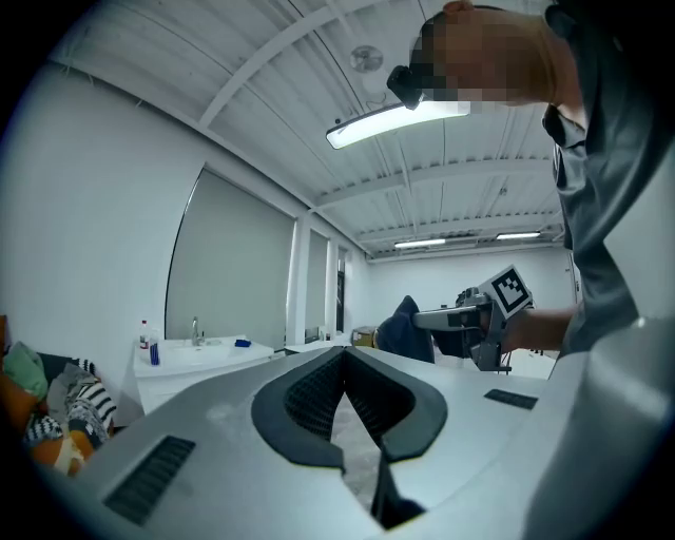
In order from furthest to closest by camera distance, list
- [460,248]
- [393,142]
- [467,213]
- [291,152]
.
[460,248] → [467,213] → [291,152] → [393,142]

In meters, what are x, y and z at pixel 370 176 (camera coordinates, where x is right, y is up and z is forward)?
(0.431, 1.316, 2.015)

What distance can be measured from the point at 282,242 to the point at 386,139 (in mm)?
1924

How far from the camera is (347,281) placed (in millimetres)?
4012

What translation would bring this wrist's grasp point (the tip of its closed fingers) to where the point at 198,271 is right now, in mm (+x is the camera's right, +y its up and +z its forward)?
(-1385, 44, 1147)

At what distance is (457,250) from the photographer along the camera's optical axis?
3608 mm

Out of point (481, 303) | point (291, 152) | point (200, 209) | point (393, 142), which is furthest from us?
point (291, 152)

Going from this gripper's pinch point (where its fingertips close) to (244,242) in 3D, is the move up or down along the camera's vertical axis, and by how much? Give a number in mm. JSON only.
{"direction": "up", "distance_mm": 398}

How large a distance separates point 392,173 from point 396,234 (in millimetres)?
1772

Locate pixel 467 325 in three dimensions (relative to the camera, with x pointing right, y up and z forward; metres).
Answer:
(0.196, -0.084, 0.199)

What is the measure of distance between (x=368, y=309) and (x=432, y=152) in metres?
3.895

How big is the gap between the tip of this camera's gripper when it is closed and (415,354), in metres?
0.197

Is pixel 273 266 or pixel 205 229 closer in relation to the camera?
pixel 205 229

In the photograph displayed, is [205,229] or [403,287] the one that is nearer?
[205,229]

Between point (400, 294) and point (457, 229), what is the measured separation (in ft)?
7.137

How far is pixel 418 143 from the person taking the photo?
138.7cm

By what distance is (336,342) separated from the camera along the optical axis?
2.862m

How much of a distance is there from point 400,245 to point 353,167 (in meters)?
2.230

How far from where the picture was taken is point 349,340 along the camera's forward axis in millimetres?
3498

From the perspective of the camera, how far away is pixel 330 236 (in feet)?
10.969

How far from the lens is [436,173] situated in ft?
5.379

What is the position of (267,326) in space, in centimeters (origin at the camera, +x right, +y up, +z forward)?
(-96.2, -74.4, 194.5)

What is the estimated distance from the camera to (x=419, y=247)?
4.077 meters

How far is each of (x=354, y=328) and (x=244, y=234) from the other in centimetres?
319.0

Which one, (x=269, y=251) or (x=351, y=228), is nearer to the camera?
(x=269, y=251)

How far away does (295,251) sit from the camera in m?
2.446

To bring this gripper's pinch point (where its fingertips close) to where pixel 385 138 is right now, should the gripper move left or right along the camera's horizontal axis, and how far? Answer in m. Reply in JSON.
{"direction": "right", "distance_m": 0.485}
